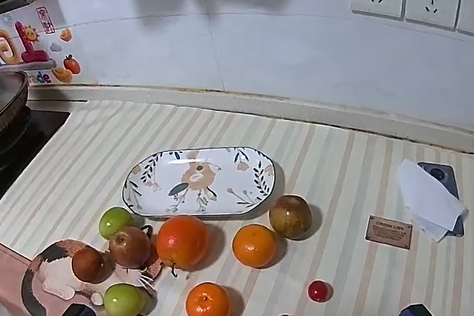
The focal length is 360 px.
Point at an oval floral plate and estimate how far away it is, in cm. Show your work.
Location: (215, 180)
Endpoints: (123, 185), (274, 180)
Apparent span = sqrt((274 - 123)^2 + (185 - 180)^2) = 151 px
Real span: about 27.5 cm
Distance from the camera = focal length * real span / apparent span = 360 * 27.5 / 151 = 65.6 cm
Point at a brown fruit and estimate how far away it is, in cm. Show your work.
Location: (289, 216)
Endpoints: (276, 202), (307, 232)
Apparent span = sqrt((307 - 276)^2 + (232 - 202)^2) = 43 px
Real span: about 6.4 cm
Distance from the camera = focal length * real span / apparent span = 360 * 6.4 / 43 = 53.6 cm
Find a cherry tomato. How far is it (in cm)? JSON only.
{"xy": [319, 291], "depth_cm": 47.7}
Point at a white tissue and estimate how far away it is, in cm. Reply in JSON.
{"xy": [435, 209], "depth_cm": 51.9}
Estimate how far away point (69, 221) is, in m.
0.635
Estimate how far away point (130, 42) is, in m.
0.720
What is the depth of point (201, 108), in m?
0.797
